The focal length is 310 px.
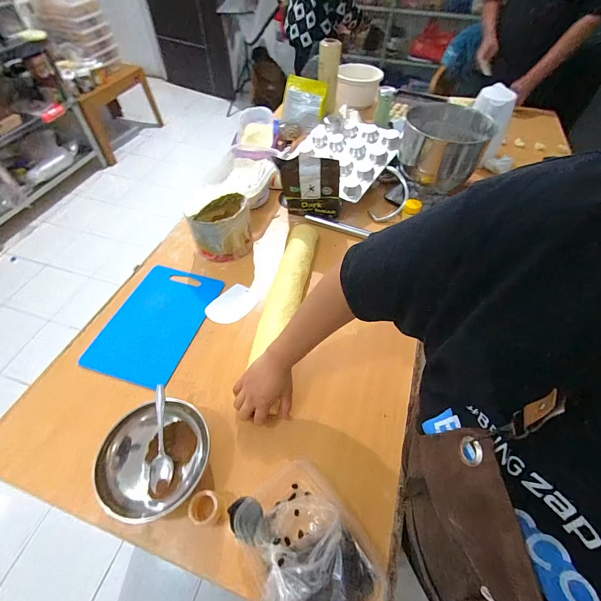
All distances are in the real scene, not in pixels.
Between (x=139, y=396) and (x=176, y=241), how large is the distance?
41.6 cm

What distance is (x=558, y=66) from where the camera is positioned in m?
1.280

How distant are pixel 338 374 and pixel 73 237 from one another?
6.149ft

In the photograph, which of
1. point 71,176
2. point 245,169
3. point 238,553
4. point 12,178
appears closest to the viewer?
point 238,553

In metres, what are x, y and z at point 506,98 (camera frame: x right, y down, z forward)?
(0.648, -0.635, 0.969)

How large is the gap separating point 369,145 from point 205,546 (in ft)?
3.370

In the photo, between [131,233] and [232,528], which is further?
[131,233]

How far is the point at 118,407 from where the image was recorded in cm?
58.1

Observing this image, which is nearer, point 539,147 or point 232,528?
point 232,528

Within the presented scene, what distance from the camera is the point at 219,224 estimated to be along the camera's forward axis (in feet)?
2.326

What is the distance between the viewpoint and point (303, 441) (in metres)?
0.546

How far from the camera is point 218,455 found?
1.793 feet

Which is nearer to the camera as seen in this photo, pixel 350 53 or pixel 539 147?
pixel 539 147

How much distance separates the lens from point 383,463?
0.535 metres

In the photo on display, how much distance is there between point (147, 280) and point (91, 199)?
1.614 m

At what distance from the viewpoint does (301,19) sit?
1.618m

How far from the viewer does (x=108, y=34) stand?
80.06 inches

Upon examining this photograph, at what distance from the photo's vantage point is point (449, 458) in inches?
9.28

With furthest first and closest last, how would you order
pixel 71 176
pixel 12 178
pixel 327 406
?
pixel 71 176 → pixel 12 178 → pixel 327 406

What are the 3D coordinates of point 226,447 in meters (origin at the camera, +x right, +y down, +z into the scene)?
(-0.132, 0.264, 0.553)

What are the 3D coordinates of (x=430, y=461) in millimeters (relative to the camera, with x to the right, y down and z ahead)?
(107, 132, 253)

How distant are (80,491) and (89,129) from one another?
223.7cm

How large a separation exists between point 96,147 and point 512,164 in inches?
92.86
